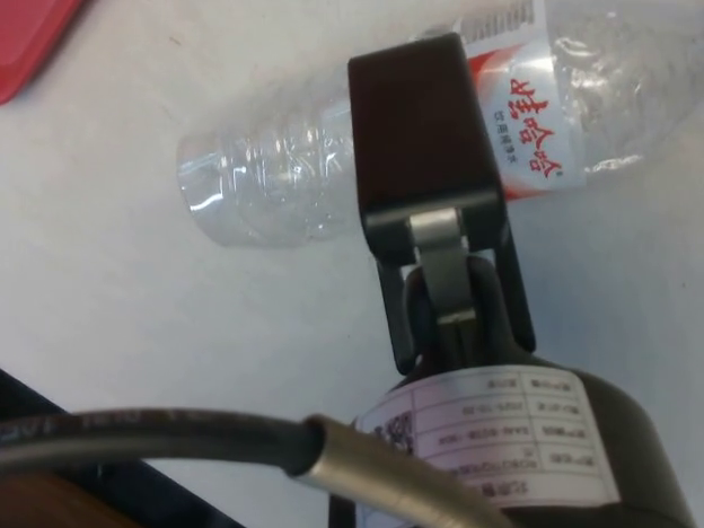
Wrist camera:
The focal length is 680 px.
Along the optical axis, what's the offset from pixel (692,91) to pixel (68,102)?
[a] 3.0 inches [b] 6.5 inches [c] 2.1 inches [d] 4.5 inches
[d]
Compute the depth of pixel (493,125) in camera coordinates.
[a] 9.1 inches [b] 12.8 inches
[a]
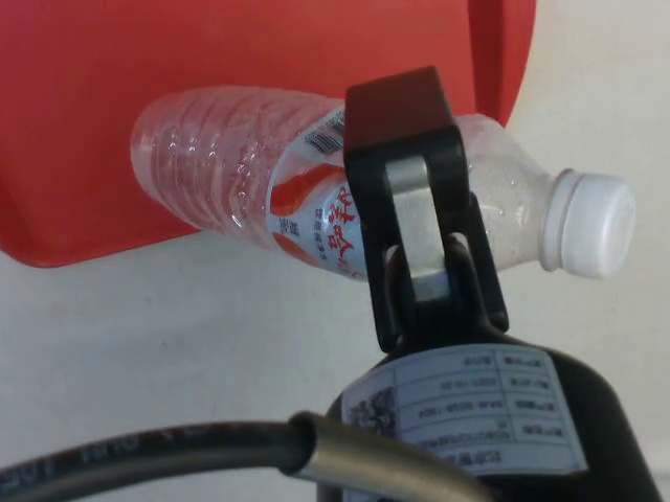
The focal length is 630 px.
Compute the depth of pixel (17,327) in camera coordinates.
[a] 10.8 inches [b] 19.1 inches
[b]
